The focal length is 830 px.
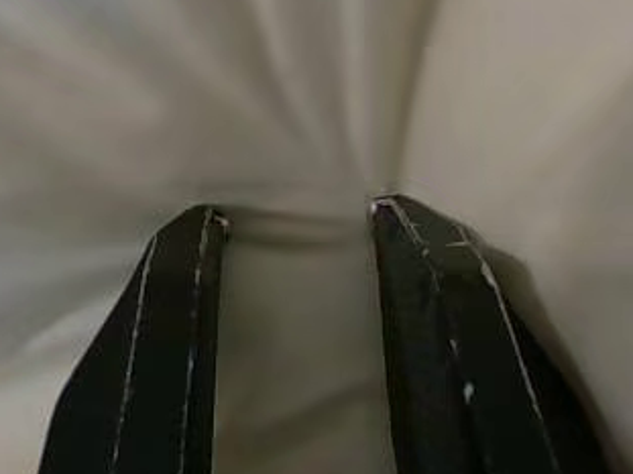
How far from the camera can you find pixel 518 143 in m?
0.100

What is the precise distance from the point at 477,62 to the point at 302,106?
20 mm

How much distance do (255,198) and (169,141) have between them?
0.013 meters

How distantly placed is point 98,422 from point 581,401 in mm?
44

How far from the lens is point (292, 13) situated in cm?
8.8

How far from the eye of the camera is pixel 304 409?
10.1 cm

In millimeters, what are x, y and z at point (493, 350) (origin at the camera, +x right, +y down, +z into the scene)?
(16, 10, 78)

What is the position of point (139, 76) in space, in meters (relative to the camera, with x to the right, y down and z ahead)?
(-0.019, -0.018, 0.090)

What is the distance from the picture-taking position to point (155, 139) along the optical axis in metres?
0.094

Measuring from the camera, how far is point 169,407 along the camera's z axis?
0.237ft

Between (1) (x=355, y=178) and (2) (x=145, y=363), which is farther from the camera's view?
(1) (x=355, y=178)

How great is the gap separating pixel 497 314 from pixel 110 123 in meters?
0.046

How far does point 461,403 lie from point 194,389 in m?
0.024

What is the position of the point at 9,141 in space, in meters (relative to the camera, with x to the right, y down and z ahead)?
(-0.035, -0.011, 0.092)

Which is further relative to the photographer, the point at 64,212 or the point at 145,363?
the point at 64,212

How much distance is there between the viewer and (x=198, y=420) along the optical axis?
0.246ft

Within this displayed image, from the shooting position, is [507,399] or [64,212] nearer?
[507,399]

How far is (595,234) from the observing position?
8.4 cm

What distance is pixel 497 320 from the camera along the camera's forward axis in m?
0.080

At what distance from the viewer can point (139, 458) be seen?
0.068 m

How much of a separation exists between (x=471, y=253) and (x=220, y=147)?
30 mm
